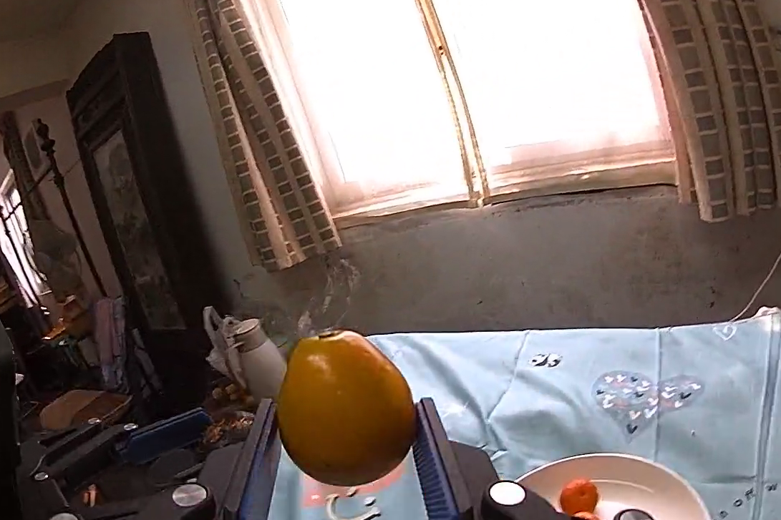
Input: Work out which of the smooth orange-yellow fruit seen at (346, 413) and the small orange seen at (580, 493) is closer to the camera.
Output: smooth orange-yellow fruit
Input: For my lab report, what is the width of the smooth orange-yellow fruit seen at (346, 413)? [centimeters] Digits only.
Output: 3.5
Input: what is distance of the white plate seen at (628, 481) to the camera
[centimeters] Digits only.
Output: 38.4
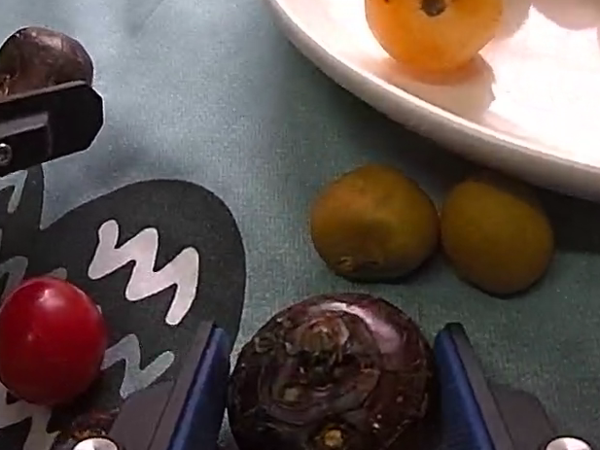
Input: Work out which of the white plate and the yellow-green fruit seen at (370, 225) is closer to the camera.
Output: yellow-green fruit
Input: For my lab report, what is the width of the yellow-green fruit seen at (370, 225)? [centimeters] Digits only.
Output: 2.7
